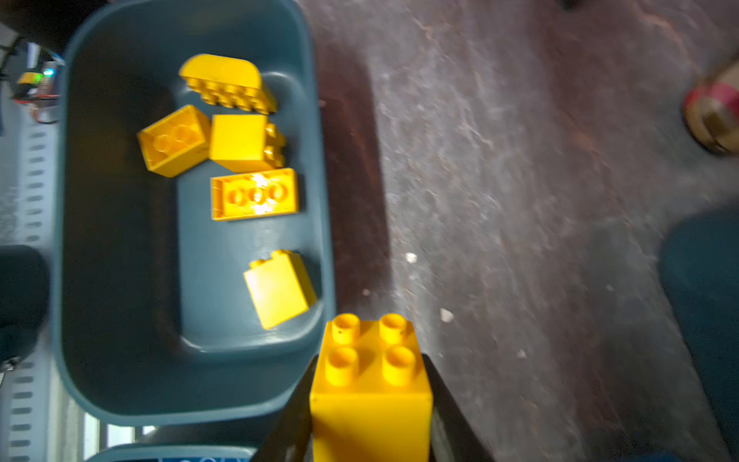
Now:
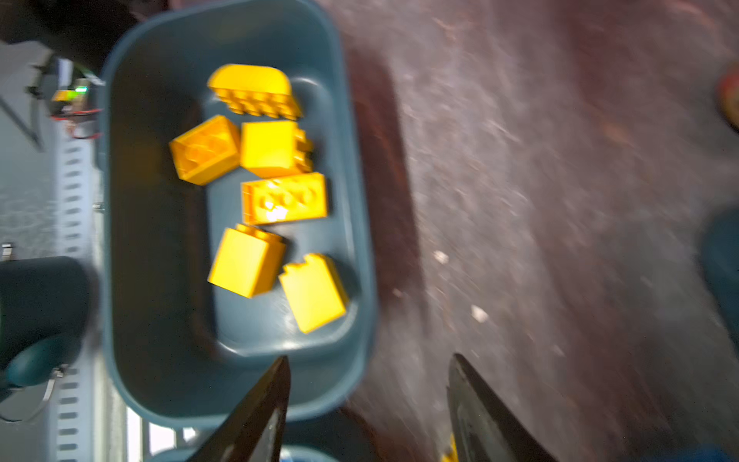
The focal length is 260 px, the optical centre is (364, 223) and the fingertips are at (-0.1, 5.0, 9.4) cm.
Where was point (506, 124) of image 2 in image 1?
[479, 127]
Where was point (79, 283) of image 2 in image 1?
[37, 274]
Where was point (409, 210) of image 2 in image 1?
[381, 210]
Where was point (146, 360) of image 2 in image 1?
[101, 355]
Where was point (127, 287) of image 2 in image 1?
[82, 279]
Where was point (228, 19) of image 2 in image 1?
[200, 7]
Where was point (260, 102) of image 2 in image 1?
[232, 94]
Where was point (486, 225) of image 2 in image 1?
[456, 227]
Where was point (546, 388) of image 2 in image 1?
[509, 391]
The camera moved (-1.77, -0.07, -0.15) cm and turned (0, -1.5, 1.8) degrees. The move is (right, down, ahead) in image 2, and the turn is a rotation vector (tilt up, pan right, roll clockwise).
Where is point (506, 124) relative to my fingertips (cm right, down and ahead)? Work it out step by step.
In image 1: (479, 127)
Lens distortion: small
Corrected for the turn = (479, 127) rotated by (0, 1.5, -1.8) degrees = (484, 122)
Shift in x = 484 − 506 = -22 px
Pixels from centre = 484 − 364 = 120 px
Depth = (focal length × move right − pixels from centre × move ahead) / shift = (260 × (-1.77) − 120 × (-0.15)) / (-22) = (-460.2 − (-18)) / (-22) = -442.2 / (-22) = 20.1 cm
Right of the camera ≈ 11.0 cm
Down from the camera ≈ -7.2 cm
Offset = (right, down, depth) − fingertips = (11.0, -7.2, 20.1) − (-0.1, 5.0, 9.4) = (11.1, -12.2, 10.7) cm
Between the fingers? no
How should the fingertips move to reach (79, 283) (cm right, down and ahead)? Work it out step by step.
In image 1: (37, 274)
Lens distortion: small
Corrected for the turn = (37, 274) rotated by (0, 1.5, -1.8) degrees = (56, 282)
Shift in x = 56 − 79 = -23 px
Pixels from centre = 56 − 364 = -308 px
Depth = (focal length × move right − pixels from centre × move ahead) / shift = (260 × (-1.77) − (-308) × (-0.15)) / (-23) = (-460.2 − 46.2) / (-23) = -506.4 / (-23) = 22.0 cm
Right of the camera ≈ -24.3 cm
Down from the camera ≈ 4.8 cm
Offset = (right, down, depth) − fingertips = (-24.3, 4.8, 22.0) − (-0.1, 5.0, 9.4) = (-24.2, -0.2, 12.6) cm
Between the fingers? no
